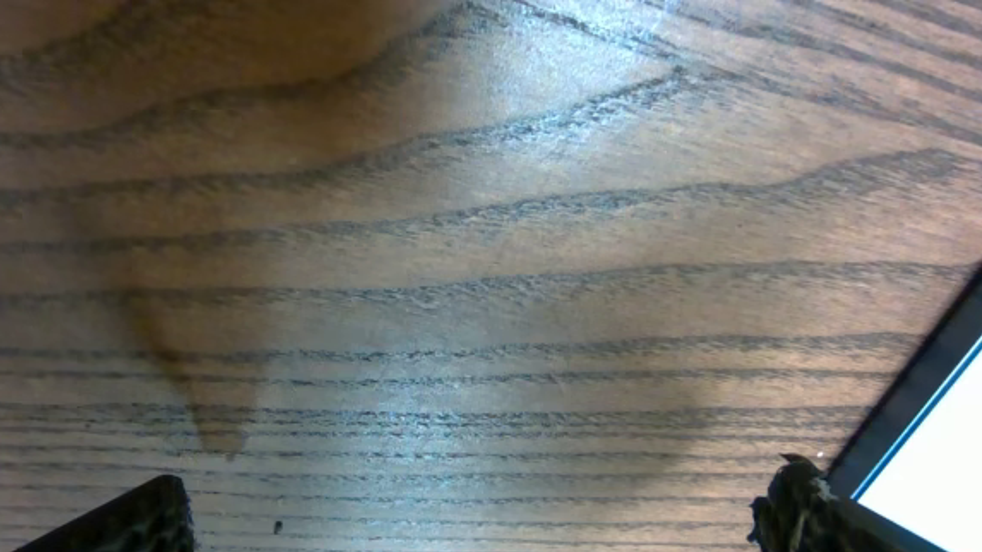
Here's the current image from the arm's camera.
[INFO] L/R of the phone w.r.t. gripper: Right.
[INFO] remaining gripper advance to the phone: 0.026m.
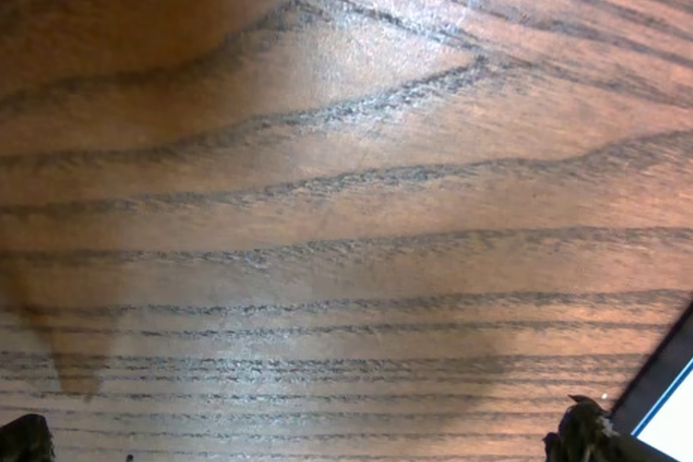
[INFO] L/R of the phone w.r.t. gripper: Right.
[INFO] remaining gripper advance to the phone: 0.025m.
